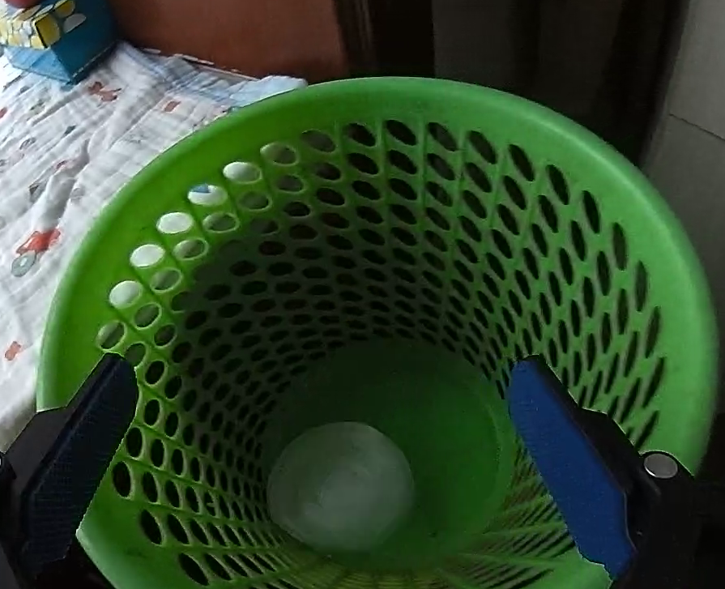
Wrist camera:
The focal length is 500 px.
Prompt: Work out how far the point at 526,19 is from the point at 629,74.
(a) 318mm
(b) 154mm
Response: b

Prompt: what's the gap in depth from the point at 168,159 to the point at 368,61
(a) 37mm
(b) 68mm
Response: b

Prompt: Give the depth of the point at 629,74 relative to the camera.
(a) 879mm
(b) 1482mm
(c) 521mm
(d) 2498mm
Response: c

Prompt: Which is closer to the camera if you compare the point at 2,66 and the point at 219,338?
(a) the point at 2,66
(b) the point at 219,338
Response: b

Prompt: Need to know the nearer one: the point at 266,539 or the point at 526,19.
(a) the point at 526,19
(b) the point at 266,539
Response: b

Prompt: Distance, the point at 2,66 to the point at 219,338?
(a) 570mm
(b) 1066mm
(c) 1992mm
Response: a

